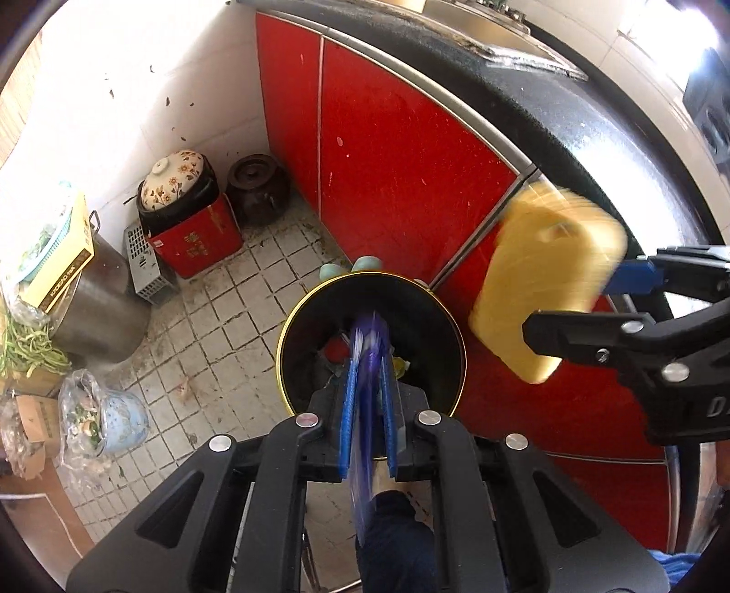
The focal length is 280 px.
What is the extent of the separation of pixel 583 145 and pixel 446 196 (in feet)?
0.625

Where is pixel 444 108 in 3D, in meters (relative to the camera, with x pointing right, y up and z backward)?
(0.080, 0.192, -0.231)

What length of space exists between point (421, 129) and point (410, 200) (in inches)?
4.75

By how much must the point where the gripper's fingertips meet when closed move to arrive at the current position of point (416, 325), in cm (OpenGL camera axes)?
(7.9, -0.9, -30.3)

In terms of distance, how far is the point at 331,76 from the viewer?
1.152ft

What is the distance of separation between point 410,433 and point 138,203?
893 mm

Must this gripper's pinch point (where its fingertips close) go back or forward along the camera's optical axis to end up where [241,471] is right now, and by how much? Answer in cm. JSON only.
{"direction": "back", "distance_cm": 6.9}

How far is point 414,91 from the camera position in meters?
0.248

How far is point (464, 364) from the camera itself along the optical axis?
343mm

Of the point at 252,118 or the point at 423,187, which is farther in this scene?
the point at 252,118

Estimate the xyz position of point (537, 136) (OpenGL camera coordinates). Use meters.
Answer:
(0.120, 0.113, -0.146)

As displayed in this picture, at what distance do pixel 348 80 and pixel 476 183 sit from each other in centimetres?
25.3

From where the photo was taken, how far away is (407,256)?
0.496m

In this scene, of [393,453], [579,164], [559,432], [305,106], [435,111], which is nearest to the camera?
[393,453]

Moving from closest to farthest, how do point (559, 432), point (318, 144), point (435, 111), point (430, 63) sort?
point (430, 63)
point (435, 111)
point (559, 432)
point (318, 144)

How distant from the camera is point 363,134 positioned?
38.9 cm

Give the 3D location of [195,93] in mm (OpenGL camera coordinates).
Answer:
(-482, 575, -522)

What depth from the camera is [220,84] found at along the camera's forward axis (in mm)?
548

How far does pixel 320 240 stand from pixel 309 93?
0.542 metres

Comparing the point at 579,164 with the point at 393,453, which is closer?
the point at 393,453

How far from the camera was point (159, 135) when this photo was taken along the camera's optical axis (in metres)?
0.554

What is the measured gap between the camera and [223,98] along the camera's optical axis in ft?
1.961

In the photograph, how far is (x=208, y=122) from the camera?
63.8 cm

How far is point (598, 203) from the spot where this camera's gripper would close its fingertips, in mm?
184

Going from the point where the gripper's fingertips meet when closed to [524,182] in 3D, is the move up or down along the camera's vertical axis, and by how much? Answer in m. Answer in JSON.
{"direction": "up", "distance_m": 0.138}

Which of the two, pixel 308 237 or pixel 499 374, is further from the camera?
pixel 308 237
